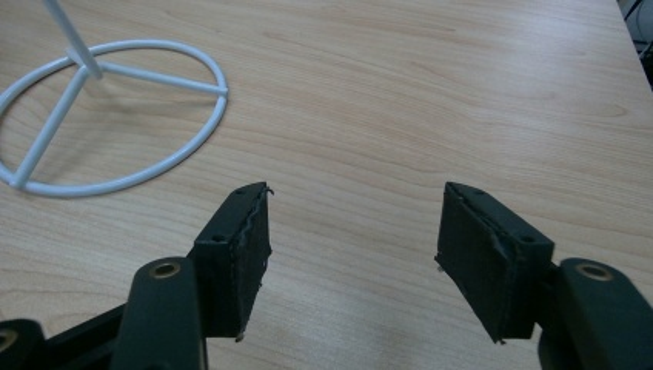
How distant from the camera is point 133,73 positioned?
0.214 m

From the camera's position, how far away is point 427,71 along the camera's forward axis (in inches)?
9.21

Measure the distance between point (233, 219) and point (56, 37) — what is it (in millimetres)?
277

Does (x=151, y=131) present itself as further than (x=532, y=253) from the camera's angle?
Yes

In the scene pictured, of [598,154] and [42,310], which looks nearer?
[42,310]

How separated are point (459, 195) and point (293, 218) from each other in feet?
0.289

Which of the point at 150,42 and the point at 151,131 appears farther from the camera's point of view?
the point at 150,42

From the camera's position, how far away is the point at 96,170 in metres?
0.177

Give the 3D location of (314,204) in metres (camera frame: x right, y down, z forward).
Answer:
(-0.005, 0.010, 0.167)

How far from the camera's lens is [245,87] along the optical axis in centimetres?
22.0

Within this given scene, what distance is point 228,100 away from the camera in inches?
8.33

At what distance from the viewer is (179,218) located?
0.161 metres

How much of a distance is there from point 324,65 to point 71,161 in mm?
164

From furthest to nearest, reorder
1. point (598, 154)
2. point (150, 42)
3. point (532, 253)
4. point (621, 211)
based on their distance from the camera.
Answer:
point (150, 42)
point (598, 154)
point (621, 211)
point (532, 253)

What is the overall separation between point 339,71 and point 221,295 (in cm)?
19.3

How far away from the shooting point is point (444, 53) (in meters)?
0.248

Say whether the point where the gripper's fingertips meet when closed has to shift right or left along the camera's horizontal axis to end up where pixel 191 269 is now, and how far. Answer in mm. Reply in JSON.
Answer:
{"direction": "left", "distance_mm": 35}

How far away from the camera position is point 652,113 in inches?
8.41

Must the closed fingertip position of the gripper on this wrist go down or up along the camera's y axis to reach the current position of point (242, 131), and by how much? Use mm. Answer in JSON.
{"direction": "up", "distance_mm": 37}

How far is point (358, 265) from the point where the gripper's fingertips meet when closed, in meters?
0.047

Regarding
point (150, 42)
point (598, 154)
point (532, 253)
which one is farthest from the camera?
point (150, 42)

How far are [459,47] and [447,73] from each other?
0.037 m

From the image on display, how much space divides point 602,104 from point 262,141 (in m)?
0.221

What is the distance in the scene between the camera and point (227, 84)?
0.714ft

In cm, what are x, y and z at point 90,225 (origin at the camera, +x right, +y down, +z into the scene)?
(-11.1, 1.9, 15.7)

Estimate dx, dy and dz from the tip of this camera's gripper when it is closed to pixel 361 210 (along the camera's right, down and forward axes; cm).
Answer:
(0.9, 0.6, 5.3)

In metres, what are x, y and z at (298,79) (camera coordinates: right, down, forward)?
(-0.019, -0.071, 0.226)
